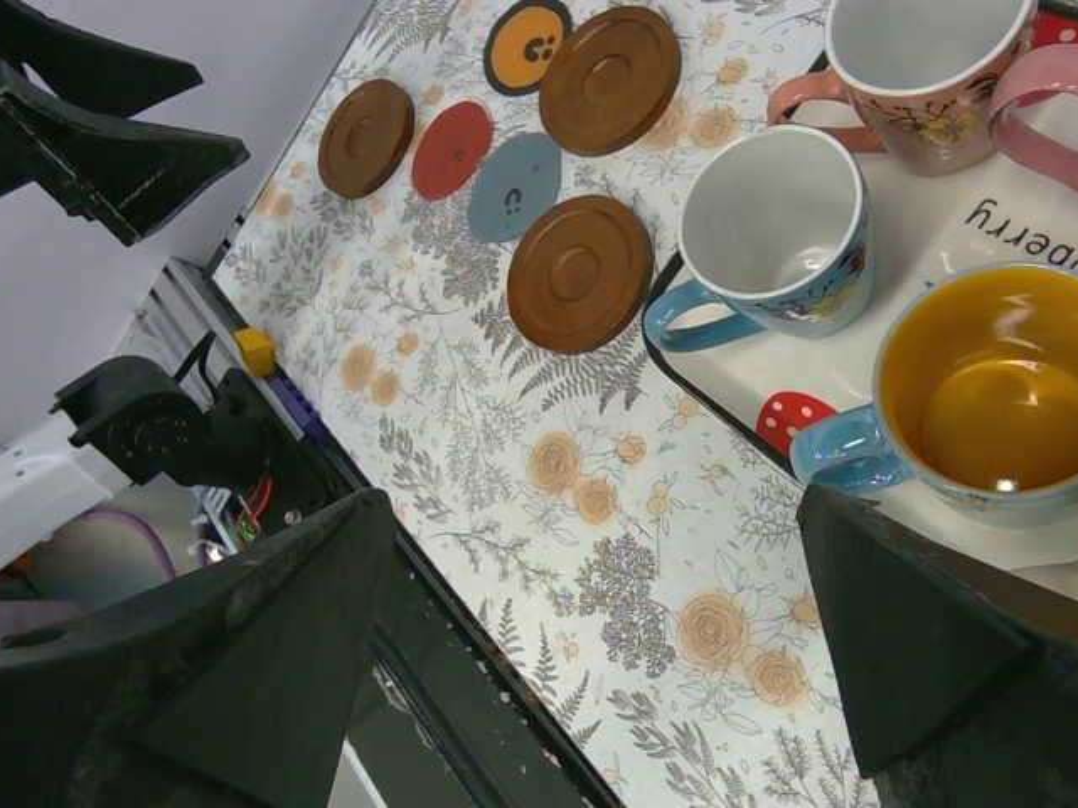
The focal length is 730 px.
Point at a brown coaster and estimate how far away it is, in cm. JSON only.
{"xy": [580, 273], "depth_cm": 48.9}
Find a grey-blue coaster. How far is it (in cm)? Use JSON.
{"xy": [521, 172], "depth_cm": 54.4}
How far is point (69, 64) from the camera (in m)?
0.428
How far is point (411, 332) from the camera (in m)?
0.570
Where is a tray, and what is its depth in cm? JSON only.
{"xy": [987, 214], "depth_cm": 36.8}
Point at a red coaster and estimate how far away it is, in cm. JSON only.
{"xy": [457, 142], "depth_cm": 58.7}
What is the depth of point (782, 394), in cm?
40.3
